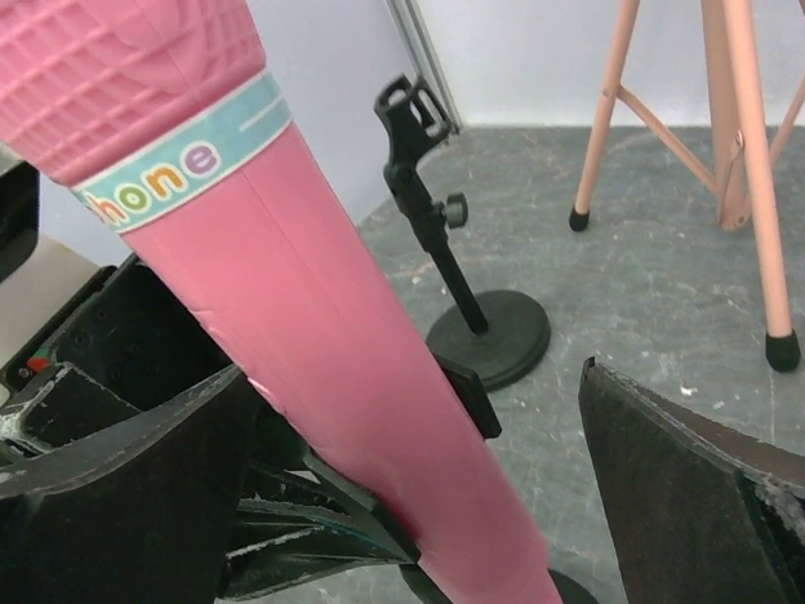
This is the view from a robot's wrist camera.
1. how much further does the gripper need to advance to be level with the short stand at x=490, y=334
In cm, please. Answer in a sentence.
Moving straight along its axis, the tool tip reaches the level of the short stand at x=490, y=334 after 20.6 cm.
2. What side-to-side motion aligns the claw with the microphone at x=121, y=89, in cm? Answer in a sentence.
The left/right gap between the gripper fingers and the microphone at x=121, y=89 measures 4.3 cm to the left.
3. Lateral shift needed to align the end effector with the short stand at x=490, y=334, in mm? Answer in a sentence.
The sideways correction needed to align the end effector with the short stand at x=490, y=334 is 57 mm to the right.
